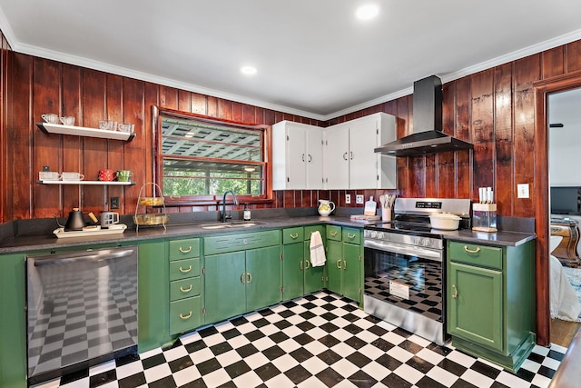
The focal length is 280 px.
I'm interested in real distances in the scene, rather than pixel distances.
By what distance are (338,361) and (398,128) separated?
249cm

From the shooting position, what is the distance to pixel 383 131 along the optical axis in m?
3.16

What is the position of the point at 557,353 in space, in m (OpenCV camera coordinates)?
(2.00, 1.19, 2.09)

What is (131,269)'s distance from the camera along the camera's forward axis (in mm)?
2059

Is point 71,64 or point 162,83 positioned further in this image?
point 162,83

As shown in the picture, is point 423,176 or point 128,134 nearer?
point 128,134

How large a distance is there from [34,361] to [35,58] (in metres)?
2.26

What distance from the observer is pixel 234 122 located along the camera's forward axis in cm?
332

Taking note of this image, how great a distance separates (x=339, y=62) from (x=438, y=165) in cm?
144

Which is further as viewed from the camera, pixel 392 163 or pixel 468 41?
pixel 392 163

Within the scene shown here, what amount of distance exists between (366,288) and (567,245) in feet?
13.3

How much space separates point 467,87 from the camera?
104 inches

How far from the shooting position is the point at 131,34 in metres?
2.04

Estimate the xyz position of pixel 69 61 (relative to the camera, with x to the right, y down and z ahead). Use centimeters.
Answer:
(-188, -112, 238)

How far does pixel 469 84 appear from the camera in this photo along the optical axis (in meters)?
2.64

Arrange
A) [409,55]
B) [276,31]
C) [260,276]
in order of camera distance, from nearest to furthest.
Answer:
[276,31] → [409,55] → [260,276]

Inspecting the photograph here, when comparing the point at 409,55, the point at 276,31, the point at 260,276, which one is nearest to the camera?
the point at 276,31

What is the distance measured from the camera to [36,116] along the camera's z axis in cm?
228

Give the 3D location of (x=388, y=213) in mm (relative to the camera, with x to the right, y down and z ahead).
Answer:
(1112, 217, 3188)

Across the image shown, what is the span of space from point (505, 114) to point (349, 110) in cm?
182

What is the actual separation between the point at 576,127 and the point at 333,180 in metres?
4.46

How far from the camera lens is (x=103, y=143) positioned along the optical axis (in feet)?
8.30

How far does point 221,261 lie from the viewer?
255cm
